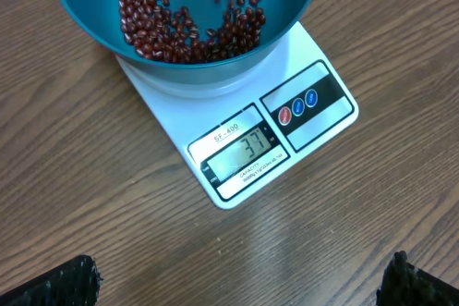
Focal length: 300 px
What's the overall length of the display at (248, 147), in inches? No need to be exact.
about 2in
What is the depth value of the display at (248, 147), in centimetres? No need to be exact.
about 25cm
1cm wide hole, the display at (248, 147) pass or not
no
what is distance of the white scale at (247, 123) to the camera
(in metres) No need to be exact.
about 0.25m
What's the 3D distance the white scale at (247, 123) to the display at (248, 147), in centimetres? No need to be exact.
about 2cm
